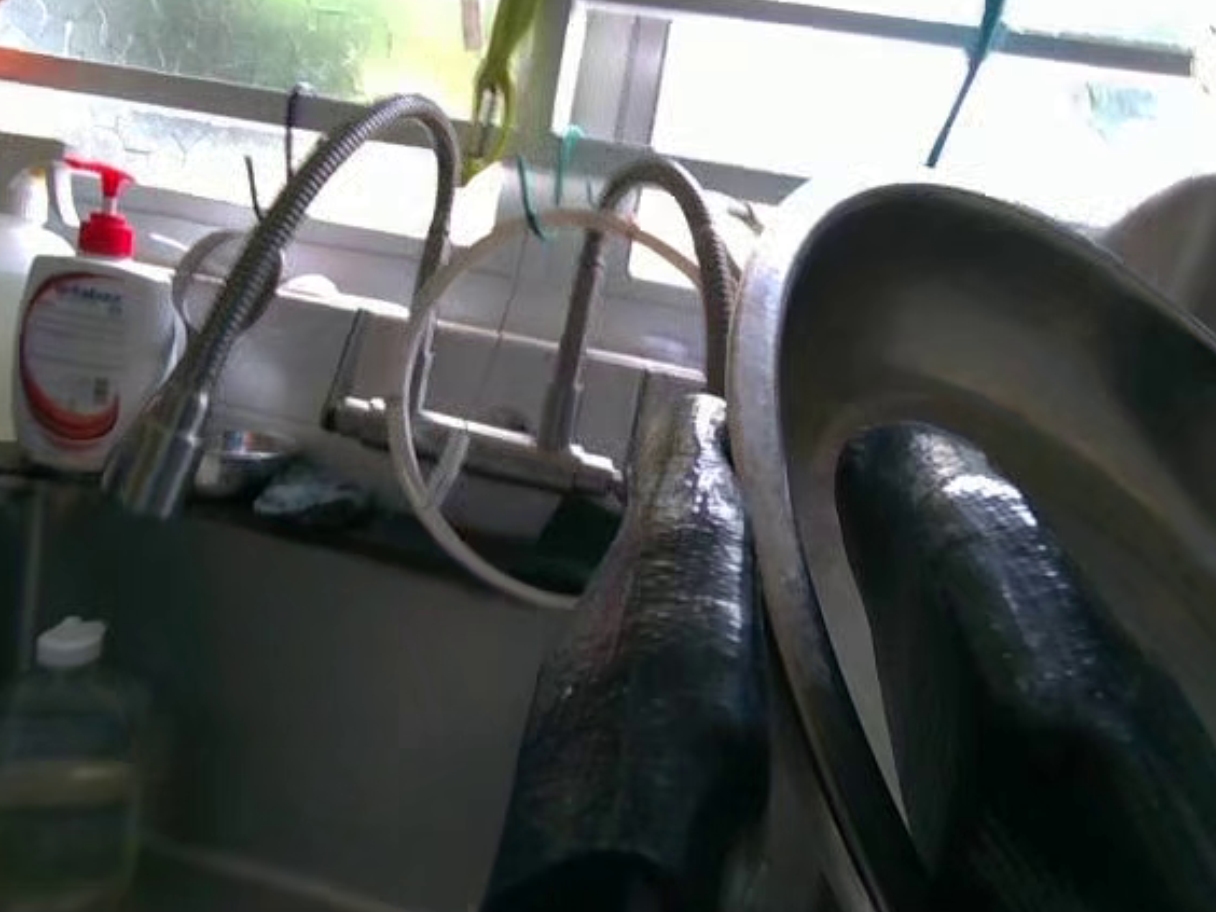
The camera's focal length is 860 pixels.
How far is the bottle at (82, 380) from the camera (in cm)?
54.9
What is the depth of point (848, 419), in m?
0.16
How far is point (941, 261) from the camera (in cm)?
16.8
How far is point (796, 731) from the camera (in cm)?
7.0
